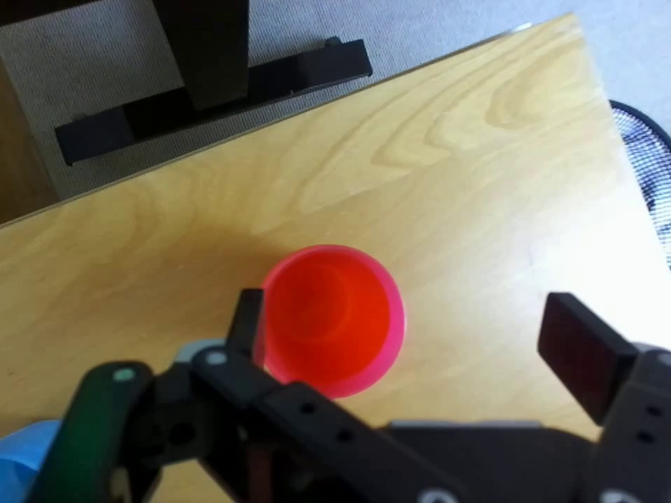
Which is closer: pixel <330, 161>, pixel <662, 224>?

Pixel <330, 161>.

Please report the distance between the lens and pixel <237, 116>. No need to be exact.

43 in.

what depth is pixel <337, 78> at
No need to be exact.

41 in.

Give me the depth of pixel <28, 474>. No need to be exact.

12 in.

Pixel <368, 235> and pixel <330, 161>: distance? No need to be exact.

2 in.

